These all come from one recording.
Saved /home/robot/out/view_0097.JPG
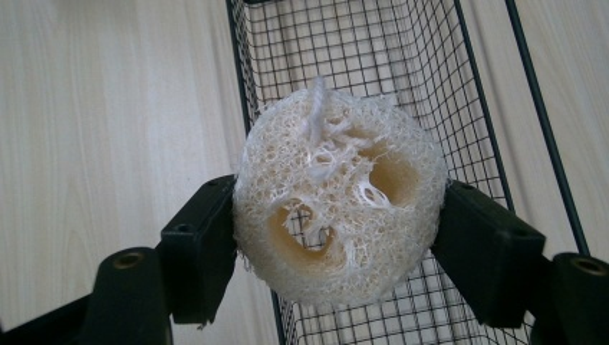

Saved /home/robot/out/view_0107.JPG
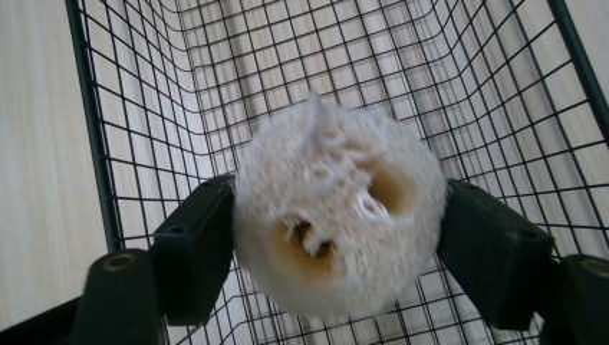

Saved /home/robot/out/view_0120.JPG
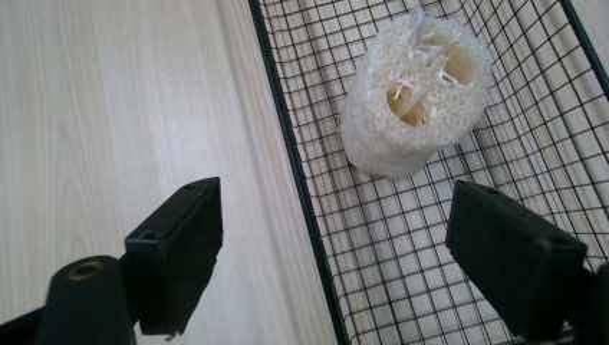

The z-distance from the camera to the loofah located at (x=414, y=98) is 0.141 m.
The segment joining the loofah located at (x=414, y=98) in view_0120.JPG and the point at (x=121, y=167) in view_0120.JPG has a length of 0.209 m.
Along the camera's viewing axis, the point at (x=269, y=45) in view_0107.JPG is 0.181 m out.
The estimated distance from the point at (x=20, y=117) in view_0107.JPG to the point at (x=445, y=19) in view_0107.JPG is 0.262 m.
